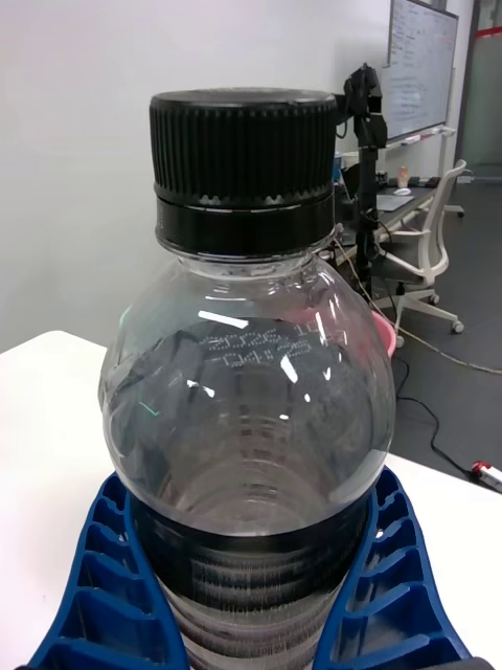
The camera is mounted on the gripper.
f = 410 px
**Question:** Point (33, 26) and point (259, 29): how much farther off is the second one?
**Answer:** Roughly 0.82m farther from the camera.

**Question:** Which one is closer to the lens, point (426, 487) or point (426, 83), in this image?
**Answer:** Point (426, 487) sits closer.

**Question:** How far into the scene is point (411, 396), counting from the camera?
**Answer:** Its depth is about 1.93m.

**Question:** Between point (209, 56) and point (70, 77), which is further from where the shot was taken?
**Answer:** The more distant is point (209, 56).

